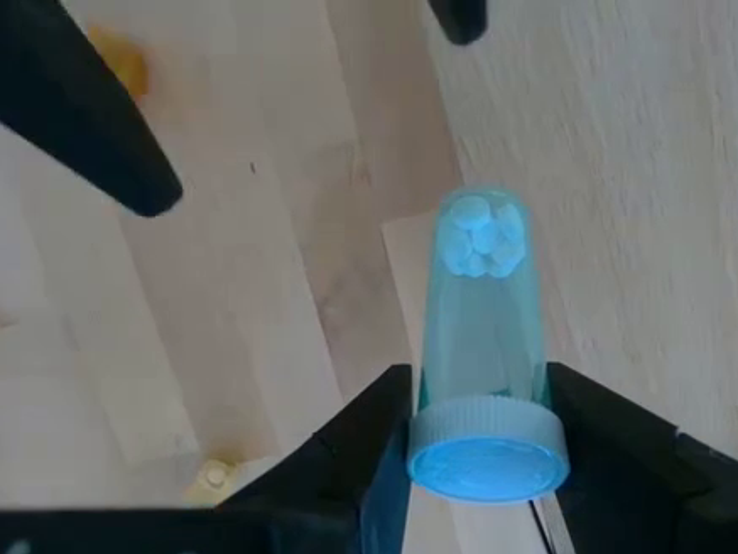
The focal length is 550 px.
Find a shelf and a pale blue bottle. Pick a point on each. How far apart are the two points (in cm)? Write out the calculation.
Shelf: at (394, 279), depth ~ 31.5 cm
Pale blue bottle: at (477, 362), depth ~ 9.2 cm
Gap in the image plane ~ 3.4 cm
Depth gap = 31.5 - 9.2 = 22.3 cm
Distance = sqrt(gap in the image plane**2 + depth gap**2) = sqrt(3.4**2 + 22.3**2) = 22.6 cm
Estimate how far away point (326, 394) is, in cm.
33.0
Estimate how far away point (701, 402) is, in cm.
17.9
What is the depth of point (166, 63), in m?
0.28
